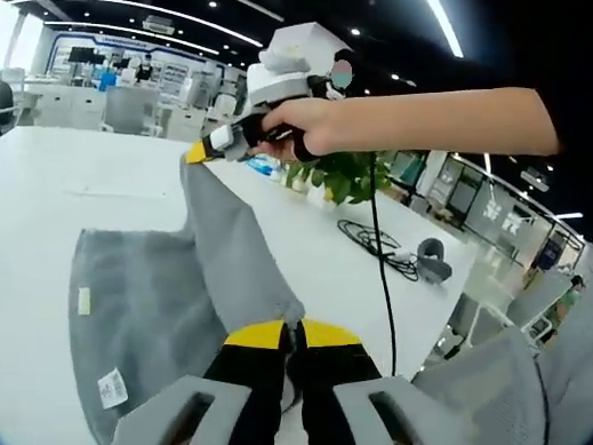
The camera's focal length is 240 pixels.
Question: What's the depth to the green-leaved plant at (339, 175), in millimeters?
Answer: Estimated at 742 millimeters.

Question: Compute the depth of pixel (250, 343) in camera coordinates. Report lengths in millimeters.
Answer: Depth: 85 millimeters.

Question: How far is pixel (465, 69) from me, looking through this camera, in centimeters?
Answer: I'd say 227.7 centimeters.

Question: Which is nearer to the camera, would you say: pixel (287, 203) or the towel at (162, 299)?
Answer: That's the towel at (162, 299).

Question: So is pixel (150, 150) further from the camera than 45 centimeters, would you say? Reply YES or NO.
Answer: YES

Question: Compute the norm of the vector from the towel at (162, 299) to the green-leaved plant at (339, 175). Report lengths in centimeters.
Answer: ~61.5 centimeters

